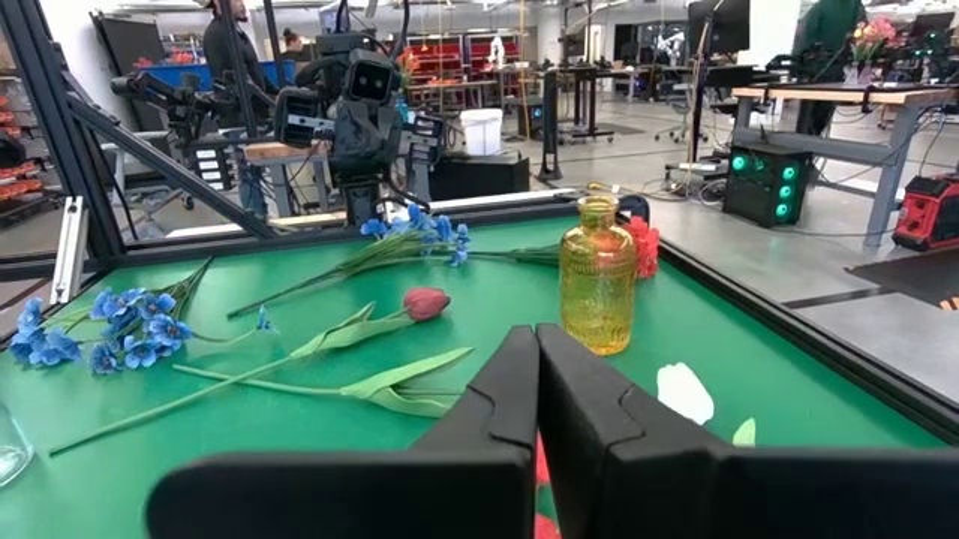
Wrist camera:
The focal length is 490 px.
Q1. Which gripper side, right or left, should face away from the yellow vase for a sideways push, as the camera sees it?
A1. left

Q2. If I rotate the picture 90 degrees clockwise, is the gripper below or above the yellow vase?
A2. above

